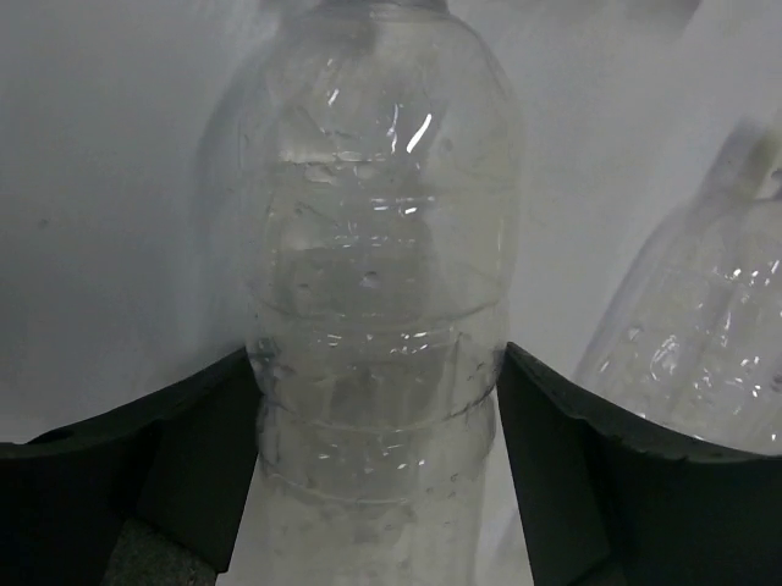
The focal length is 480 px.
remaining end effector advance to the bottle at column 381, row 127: 3.0 centimeters
